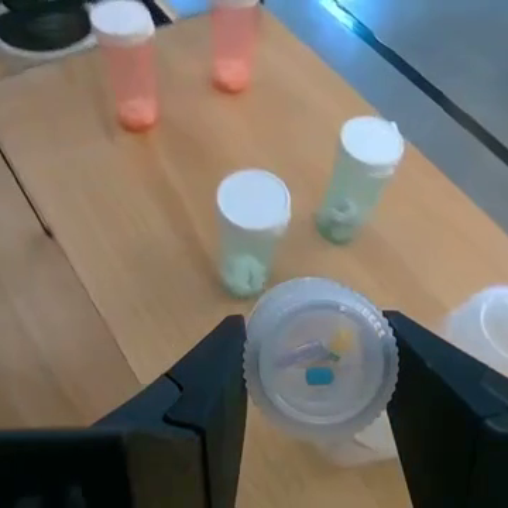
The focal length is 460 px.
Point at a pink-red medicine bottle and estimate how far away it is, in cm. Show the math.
Position in the image: (136, 62)
Endpoints: (103, 70), (154, 60)
Span in pixels = sqrt((154 - 103)^2 + (70 - 60)^2) = 52 px
Physical span ≈ 2.5 cm
Distance = focal length * physical span / span in pixels = 460 * 2.5 / 52 = 22.1 cm
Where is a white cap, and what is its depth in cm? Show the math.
Position in the image: (123, 26)
Endpoints: (91, 23), (153, 23)
Span in pixels = 153 - 91 = 62 px
Physical span ≈ 2.7 cm
Distance = focal length * physical span / span in pixels = 460 * 2.7 / 62 = 20.0 cm
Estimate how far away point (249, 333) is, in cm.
9.1
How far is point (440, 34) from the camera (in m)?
2.072
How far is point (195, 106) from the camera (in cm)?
26.7
